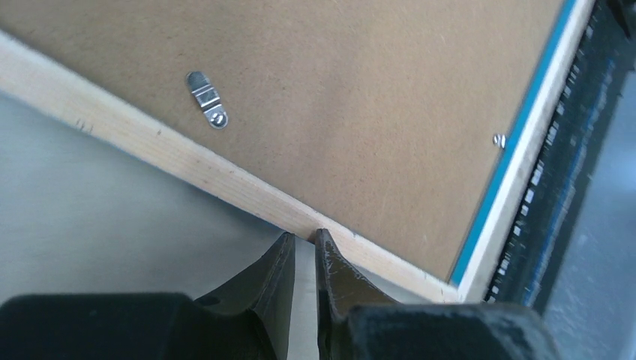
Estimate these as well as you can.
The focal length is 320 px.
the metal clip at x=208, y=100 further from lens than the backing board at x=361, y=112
no
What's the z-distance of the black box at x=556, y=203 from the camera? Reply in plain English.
Around 32.3 cm.
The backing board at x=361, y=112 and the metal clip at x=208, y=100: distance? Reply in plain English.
They're about 7.9 cm apart.
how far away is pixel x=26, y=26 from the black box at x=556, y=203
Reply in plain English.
The distance is about 40.3 cm.
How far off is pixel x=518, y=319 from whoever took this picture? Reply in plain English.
It's about 3.2 cm away.
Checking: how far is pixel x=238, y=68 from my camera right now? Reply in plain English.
Roughly 13.4 cm.
